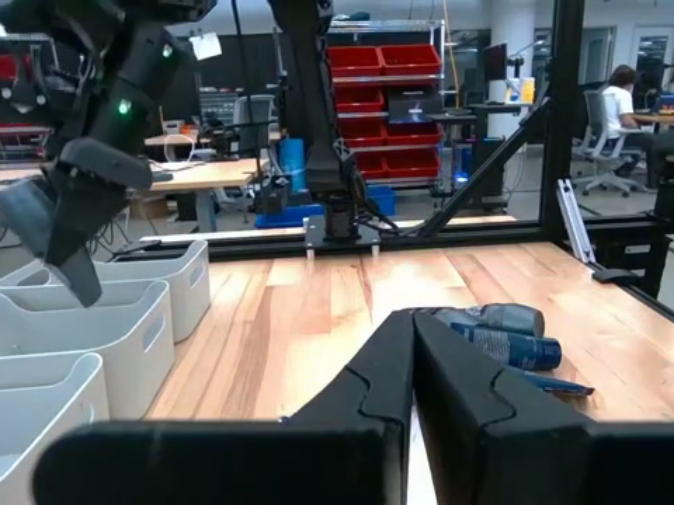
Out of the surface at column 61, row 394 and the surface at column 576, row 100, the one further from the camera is the surface at column 576, row 100.
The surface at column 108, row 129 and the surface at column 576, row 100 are 65.3 cm apart.
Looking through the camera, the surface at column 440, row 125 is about 364.6 cm away.
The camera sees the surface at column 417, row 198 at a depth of 395.0 cm.
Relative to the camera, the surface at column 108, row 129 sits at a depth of 36.6 cm.
